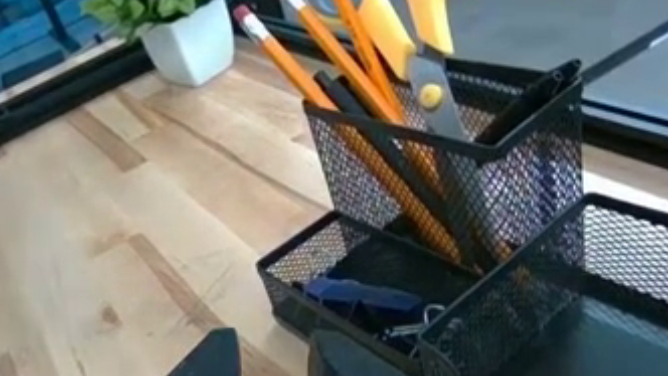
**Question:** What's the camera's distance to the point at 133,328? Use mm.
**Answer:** 348 mm

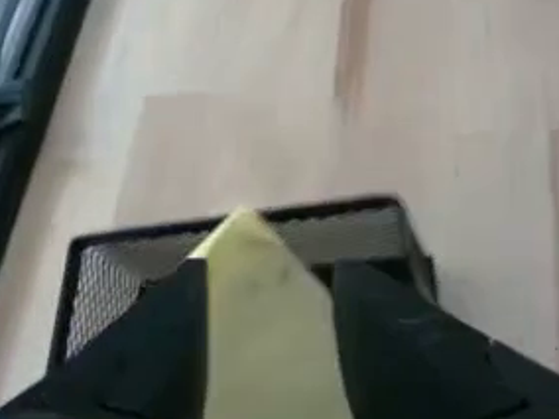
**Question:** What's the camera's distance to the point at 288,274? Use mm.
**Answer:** 168 mm

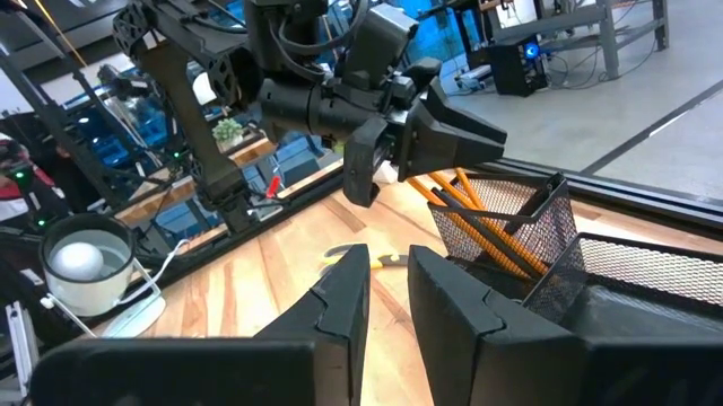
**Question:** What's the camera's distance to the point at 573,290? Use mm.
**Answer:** 294 mm

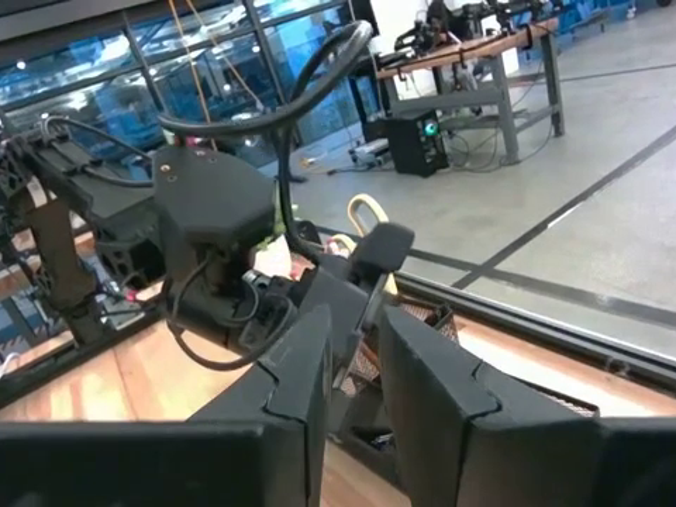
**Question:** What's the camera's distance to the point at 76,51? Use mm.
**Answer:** 4047 mm

